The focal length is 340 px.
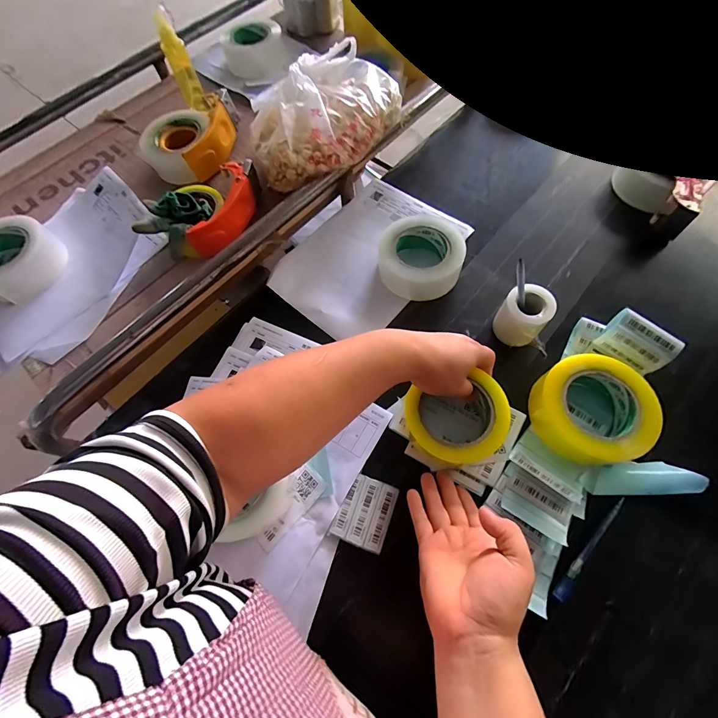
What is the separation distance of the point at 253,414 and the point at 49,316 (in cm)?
45.0

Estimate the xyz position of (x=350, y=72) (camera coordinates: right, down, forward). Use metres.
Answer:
(-0.014, -0.484, 0.583)

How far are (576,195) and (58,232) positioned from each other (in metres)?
0.853

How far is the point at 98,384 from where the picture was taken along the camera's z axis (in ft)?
1.556

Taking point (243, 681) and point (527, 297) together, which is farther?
point (527, 297)

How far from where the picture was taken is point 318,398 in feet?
0.960

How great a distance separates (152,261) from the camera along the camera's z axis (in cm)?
53.7

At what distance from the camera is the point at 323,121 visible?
50.3cm

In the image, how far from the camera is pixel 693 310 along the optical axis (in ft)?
1.591

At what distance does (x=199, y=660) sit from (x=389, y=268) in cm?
44.4

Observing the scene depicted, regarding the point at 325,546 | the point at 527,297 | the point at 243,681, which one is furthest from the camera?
the point at 527,297

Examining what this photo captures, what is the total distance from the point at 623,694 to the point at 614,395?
299 millimetres

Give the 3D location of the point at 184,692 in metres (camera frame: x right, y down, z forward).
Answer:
(-0.084, 0.161, 0.166)

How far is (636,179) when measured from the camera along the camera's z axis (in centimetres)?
55.3

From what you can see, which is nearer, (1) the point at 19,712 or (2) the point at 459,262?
(1) the point at 19,712

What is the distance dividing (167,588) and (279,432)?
0.384 feet

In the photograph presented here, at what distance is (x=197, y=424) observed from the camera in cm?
25.8

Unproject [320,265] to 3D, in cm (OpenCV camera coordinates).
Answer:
(-6.2, -14.9, 55.0)

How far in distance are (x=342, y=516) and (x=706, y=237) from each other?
692 millimetres

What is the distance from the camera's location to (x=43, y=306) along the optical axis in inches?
20.10

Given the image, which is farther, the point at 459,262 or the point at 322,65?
the point at 322,65

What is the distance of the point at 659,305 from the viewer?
48.9 centimetres

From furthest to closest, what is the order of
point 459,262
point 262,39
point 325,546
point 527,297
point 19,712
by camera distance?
point 262,39, point 459,262, point 527,297, point 325,546, point 19,712
